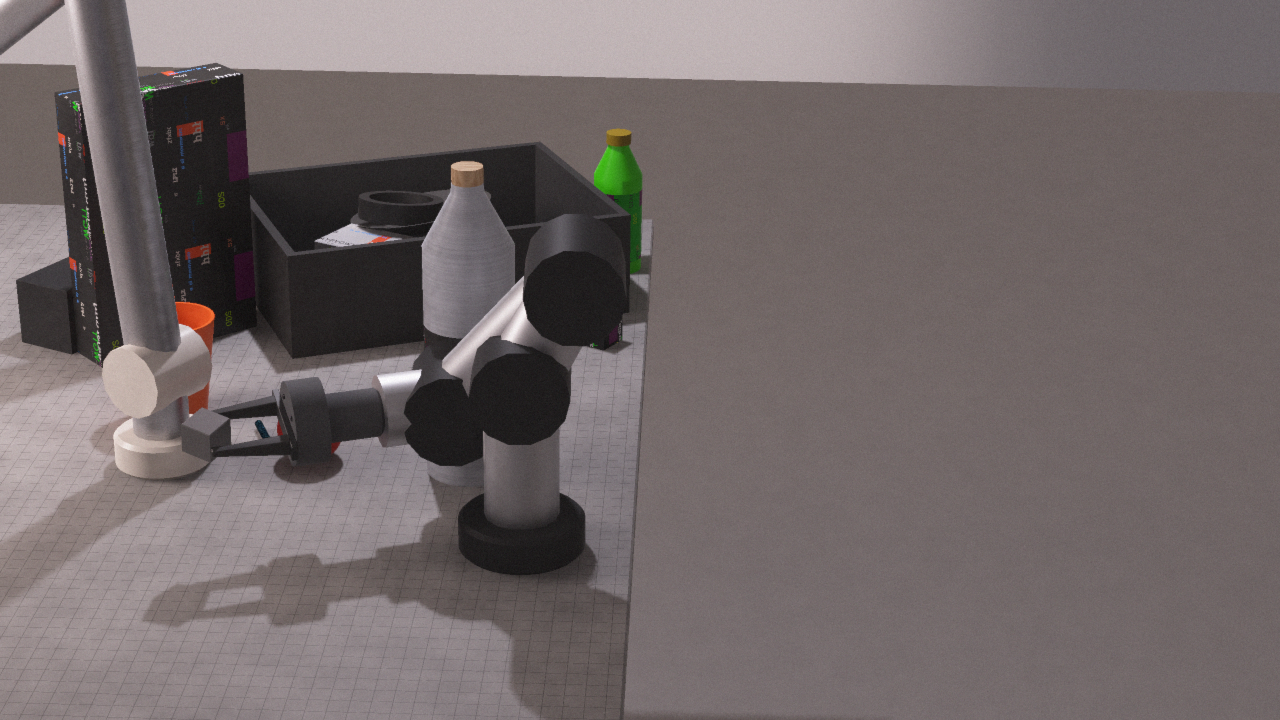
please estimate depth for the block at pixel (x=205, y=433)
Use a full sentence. The camera depth at the block at pixel (x=205, y=433) is 6.4 feet.
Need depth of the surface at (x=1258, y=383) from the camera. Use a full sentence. The distance from the camera to the surface at (x=1258, y=383) is 15.7 feet.
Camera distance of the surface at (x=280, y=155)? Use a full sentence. The camera sees the surface at (x=280, y=155) at a depth of 20.2 feet.
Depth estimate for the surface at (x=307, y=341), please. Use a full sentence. Seen from the camera, the surface at (x=307, y=341) lies at a depth of 7.9 feet.
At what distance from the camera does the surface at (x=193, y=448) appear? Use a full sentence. The estimated depth of the surface at (x=193, y=448) from the camera is 6.4 feet.
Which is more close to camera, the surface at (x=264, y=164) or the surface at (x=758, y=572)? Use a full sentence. Looking at the surface at (x=264, y=164) and the surface at (x=758, y=572), the camera sits closer to the surface at (x=758, y=572).
